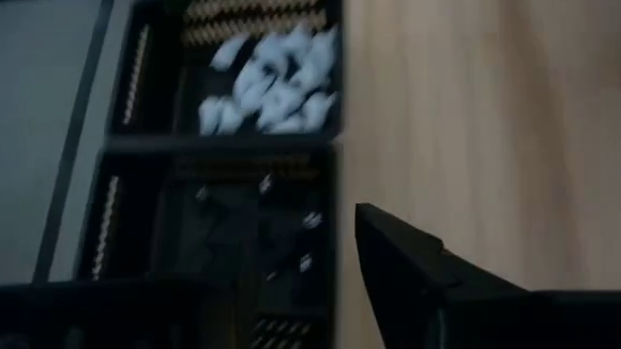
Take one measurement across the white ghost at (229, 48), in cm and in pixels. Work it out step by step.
Actual size ≈ 3.2 cm
Edges: (216, 69), (240, 33)
Size in pixels = √((240 − 216)² + (69 − 33)²) = 43 px
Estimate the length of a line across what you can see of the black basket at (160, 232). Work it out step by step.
Actual size ≈ 14.7 cm
Edges: (82, 247), (334, 247)
Size in pixels = 334 − 82 = 252 px
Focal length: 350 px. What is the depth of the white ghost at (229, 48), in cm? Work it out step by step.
Distance from the camera = focal length × actual size / size in pixels = 350 × 3.2 / 43 = 26.0 cm
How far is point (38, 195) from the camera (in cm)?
121.5
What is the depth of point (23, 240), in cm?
120.3
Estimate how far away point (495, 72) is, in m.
0.213
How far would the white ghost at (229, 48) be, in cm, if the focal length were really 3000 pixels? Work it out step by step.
Distance from the camera = focal length × actual size / size in pixels = 3000 × 3.2 / 43 = 223.3 cm
